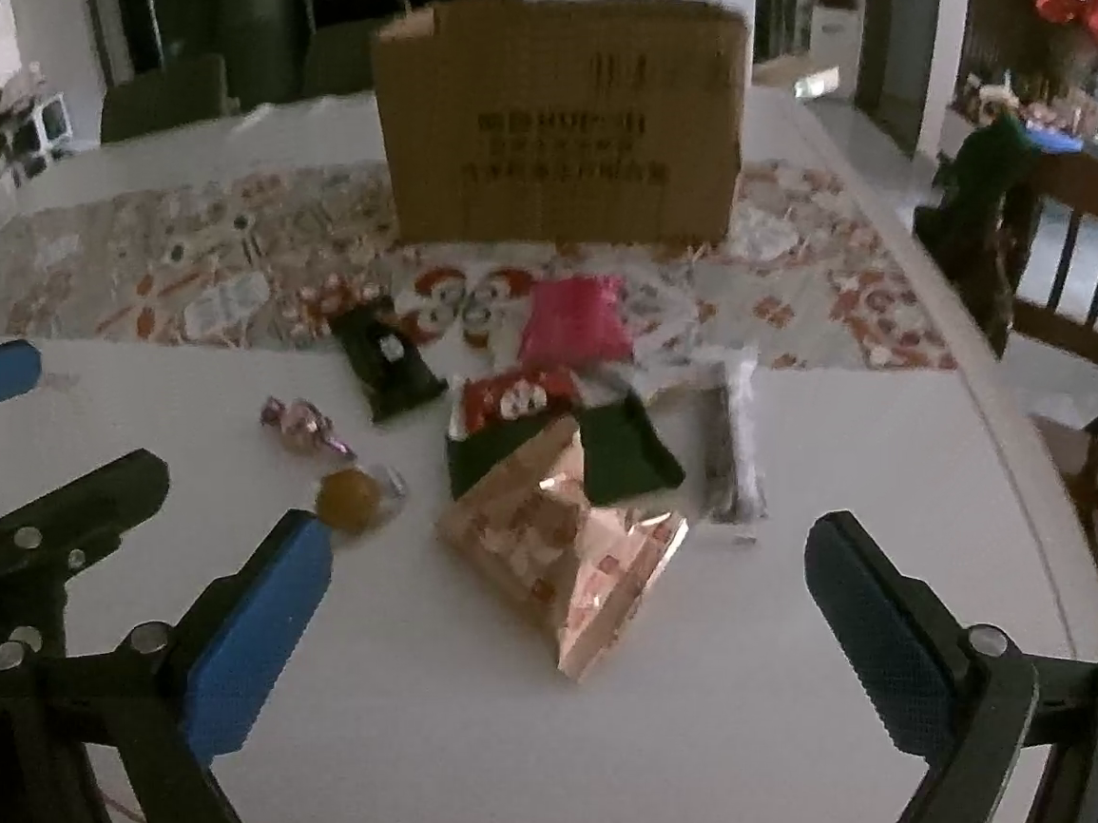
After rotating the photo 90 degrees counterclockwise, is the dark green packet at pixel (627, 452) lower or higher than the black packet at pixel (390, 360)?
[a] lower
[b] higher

[b]

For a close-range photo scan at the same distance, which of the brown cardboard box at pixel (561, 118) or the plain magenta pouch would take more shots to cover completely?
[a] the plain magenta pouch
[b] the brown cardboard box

[b]

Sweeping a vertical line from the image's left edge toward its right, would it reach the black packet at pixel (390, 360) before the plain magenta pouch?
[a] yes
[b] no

[a]

